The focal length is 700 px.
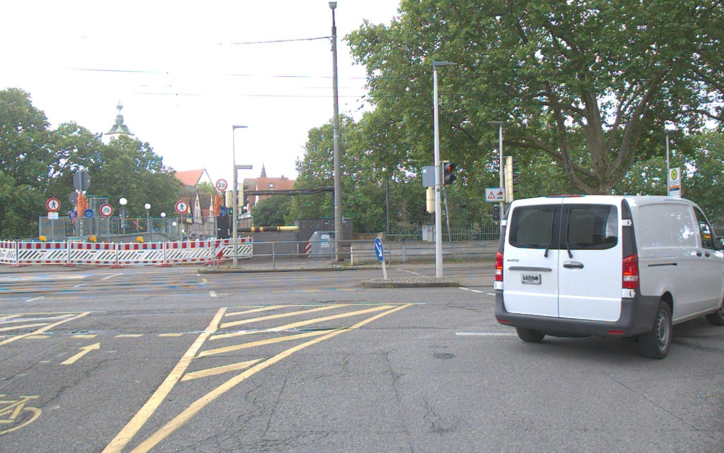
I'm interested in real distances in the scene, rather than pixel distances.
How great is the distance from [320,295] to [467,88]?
15.5 meters

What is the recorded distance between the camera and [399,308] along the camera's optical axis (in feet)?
41.9

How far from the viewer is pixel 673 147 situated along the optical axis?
3500cm

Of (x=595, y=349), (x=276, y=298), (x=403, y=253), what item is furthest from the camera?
(x=403, y=253)

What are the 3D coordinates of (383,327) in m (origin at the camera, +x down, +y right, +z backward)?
(1.48, 0.32, -10.75)

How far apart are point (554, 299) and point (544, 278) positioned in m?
0.25

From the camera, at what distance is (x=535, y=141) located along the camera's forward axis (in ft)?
127

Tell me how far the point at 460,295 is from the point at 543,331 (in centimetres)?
697

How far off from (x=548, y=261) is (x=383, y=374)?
2.31m

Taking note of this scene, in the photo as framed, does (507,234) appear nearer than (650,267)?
No

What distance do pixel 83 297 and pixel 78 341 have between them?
7356mm

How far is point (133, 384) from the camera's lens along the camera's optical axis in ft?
22.8

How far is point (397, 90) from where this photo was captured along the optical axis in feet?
106

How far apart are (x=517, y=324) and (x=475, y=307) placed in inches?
181

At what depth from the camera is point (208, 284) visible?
19427 millimetres

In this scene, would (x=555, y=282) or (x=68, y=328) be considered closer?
(x=555, y=282)

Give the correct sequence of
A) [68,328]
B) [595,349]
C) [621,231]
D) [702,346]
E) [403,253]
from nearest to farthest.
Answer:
[621,231] → [595,349] → [702,346] → [68,328] → [403,253]

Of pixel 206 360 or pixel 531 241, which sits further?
pixel 531 241

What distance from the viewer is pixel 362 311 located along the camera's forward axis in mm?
12456

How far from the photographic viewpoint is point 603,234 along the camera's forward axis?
772cm

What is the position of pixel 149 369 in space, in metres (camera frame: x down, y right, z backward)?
(1.48, -2.30, -7.67)

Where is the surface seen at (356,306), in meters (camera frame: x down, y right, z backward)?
(1.43, -0.10, -13.14)

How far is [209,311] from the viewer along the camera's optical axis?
42.5ft
